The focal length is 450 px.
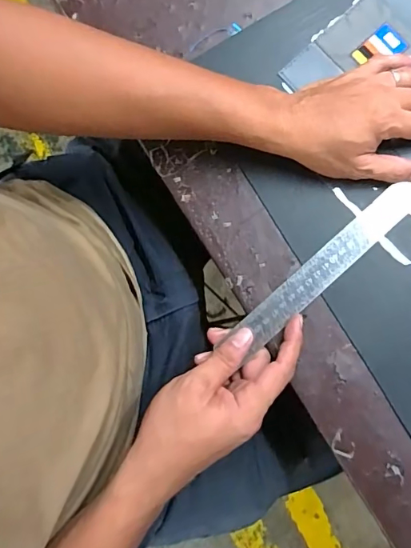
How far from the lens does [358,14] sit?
380mm

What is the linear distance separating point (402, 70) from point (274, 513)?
42.65 inches

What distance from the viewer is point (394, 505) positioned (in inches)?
14.55

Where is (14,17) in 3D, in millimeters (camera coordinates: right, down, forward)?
(-126, -178, 314)

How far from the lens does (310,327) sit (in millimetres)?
387

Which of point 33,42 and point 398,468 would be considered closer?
point 33,42

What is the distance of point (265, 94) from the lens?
353 millimetres

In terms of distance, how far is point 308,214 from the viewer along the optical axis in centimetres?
38.7

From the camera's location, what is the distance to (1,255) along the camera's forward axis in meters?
0.33

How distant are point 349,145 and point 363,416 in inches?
8.86

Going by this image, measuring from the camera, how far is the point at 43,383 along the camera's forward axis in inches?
12.78

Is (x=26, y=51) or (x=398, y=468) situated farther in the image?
(x=398, y=468)

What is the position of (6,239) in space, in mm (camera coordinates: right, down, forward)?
(-128, -29, 336)

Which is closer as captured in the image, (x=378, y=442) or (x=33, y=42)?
(x=33, y=42)

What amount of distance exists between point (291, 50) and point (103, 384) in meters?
0.33

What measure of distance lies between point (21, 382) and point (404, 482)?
293 mm

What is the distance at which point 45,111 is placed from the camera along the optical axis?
349 mm

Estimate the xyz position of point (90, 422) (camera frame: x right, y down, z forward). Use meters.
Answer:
(-0.073, 0.098, 0.358)

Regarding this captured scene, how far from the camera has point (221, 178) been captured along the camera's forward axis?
0.41 metres

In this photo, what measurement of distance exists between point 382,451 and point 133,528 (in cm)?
19.4

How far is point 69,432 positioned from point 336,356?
0.20 metres
